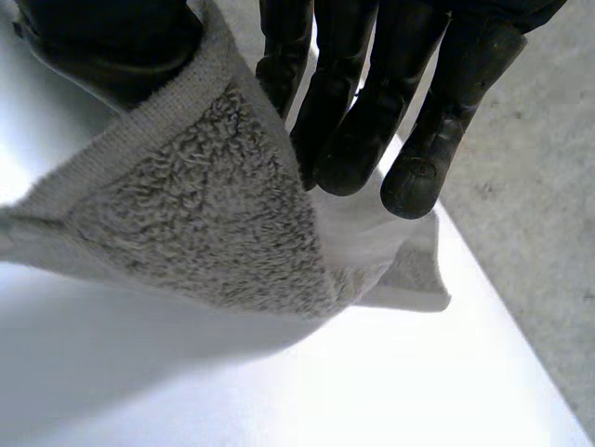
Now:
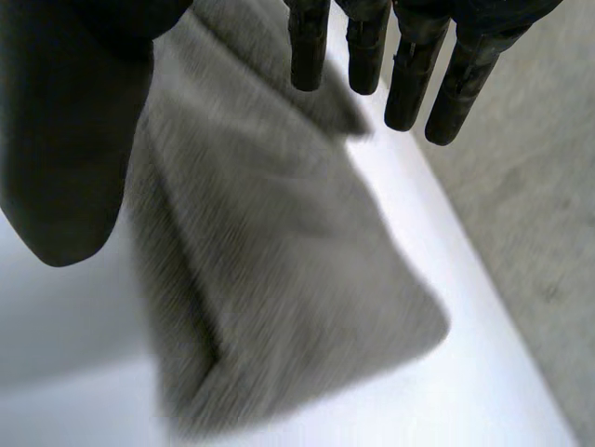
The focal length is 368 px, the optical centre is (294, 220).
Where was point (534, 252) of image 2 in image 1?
[469, 155]
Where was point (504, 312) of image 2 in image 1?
[446, 216]
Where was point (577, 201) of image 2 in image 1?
[504, 98]
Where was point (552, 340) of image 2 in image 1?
[491, 235]
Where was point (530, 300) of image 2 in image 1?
[469, 201]
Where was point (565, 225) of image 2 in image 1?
[495, 123]
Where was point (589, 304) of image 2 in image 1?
[521, 194]
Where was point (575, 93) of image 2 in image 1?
out of view
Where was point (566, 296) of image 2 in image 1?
[500, 191]
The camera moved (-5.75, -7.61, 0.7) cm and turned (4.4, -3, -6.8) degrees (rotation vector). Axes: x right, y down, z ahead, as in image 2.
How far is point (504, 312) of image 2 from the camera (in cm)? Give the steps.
In image 1: (446, 216)
Lens distortion: small
With the camera's turn undone = (446, 216) rotated by (-4.4, 3, 6.8) degrees = (467, 264)
Shift in y = 264 - 312 = -48 px
Pixels from centre = 264 - 220 = 44 px
Depth = (focal length * move down - pixels from centre * move ahead) / shift = (368 * (-7.61) - 44 * 0.7) / (-48) = (-2800.48 - 30.8) / (-48) = -2831.28 / (-48) = 59.0 cm
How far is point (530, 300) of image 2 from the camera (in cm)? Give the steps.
In image 1: (469, 201)
Lens distortion: small
With the camera's turn undone = (469, 201) rotated by (-4.4, 3, 6.8) degrees = (493, 252)
Shift in y = 252 - 300 = -48 px
Pixels from centre = 252 - 220 = 32 px
Depth = (focal length * move down - pixels from centre * move ahead) / shift = (368 * (-7.61) - 32 * 0.7) / (-48) = (-2800.48 - 22.4) / (-48) = -2822.88 / (-48) = 58.8 cm
